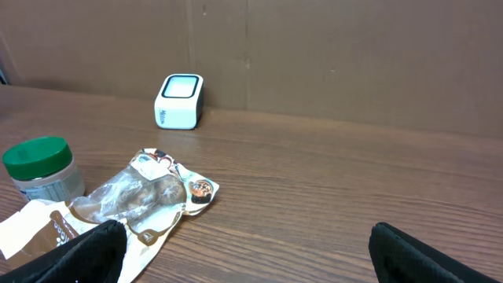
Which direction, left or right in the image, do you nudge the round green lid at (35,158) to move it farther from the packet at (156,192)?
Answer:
Left.
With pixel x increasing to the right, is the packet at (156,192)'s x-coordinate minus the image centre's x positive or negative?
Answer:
Negative.
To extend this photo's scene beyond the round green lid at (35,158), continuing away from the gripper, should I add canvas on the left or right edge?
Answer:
Left.
